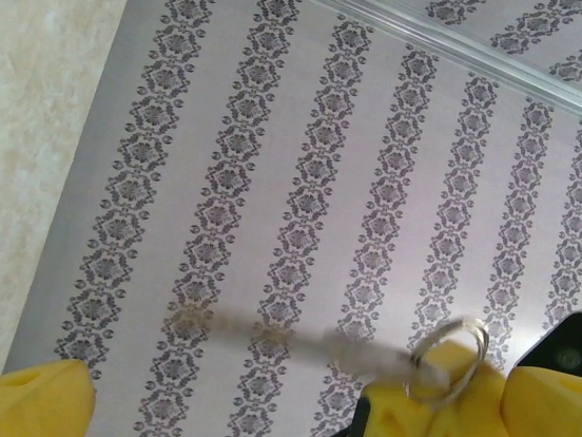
nearest pick (point (17, 297), point (333, 249)): Point (17, 297)
the thin grey key at (280, 337) distance from lens: 0.650 m
depth of point (71, 164): 0.537 m
point (534, 129) depth estimate: 0.805 m
point (251, 57) observed depth: 0.678 m
point (194, 220) distance from lens: 0.635 m
camera range to point (464, 207): 0.754 m
3D dist point (194, 220) to the thin grey key at (280, 337): 0.227 m
